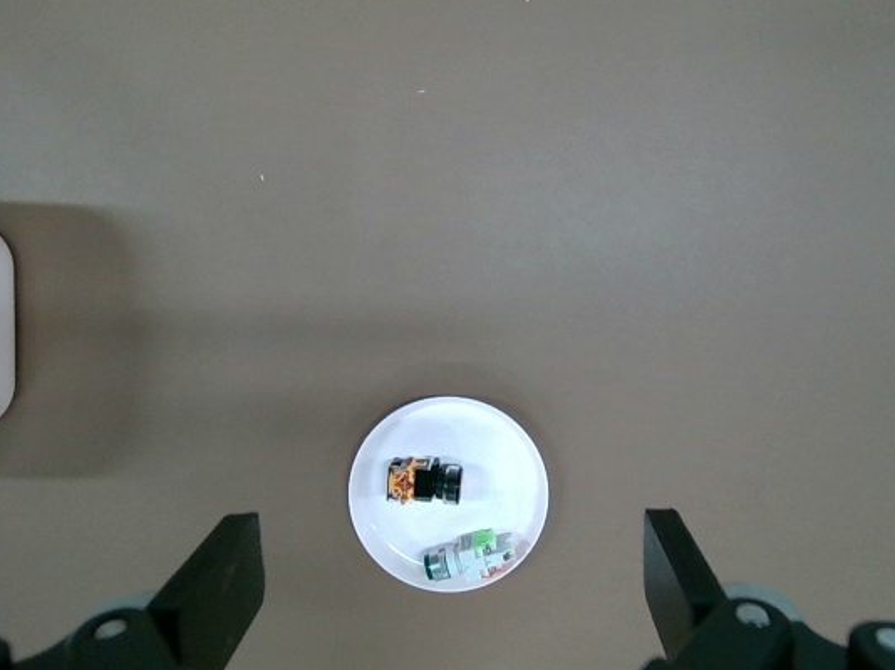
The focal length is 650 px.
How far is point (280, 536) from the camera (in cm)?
61.3
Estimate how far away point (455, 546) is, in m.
0.598
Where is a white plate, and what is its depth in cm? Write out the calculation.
Location: (463, 431)
Endpoints: (380, 564), (518, 425)
Size in pixels = √((518 − 380)² + (564 − 425)²) = 196 px
Physical size ≈ 18.3 cm
Distance from the camera = focal length × physical size / size in pixels = 650 × 18.3 / 196 = 60.7 cm
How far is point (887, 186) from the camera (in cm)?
60.1
